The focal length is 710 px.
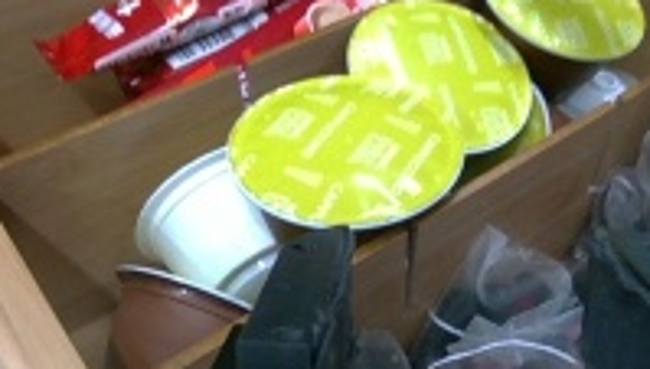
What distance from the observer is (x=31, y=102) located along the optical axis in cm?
23.9

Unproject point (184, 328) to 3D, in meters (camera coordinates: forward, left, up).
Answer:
(0.160, 0.031, -0.032)

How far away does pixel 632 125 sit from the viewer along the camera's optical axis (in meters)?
0.187

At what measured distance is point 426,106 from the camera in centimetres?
17.1

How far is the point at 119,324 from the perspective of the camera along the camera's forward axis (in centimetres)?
17.1

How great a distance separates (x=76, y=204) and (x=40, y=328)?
5.3 cm

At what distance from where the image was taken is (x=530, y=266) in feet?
0.592

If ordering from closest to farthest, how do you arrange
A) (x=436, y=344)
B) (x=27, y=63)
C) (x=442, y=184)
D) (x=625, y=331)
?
(x=625, y=331) → (x=442, y=184) → (x=436, y=344) → (x=27, y=63)

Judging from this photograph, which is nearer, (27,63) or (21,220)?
(21,220)

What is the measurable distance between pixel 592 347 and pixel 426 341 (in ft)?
0.313

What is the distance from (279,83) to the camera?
0.199 meters

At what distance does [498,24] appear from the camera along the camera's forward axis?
0.689 feet

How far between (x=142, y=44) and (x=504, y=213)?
4.19 inches

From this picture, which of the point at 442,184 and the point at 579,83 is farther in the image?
the point at 579,83

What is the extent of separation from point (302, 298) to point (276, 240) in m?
0.093

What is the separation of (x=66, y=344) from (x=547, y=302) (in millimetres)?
109

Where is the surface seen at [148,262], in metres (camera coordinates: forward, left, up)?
(0.206, 0.049, -0.022)

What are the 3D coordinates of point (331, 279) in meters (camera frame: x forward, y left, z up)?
(0.080, -0.001, -0.011)

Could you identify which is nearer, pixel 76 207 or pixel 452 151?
pixel 452 151

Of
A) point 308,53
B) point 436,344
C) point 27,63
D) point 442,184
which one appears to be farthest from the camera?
point 27,63

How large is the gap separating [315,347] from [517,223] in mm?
124

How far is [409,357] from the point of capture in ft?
0.599

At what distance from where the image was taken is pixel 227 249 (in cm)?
18.1
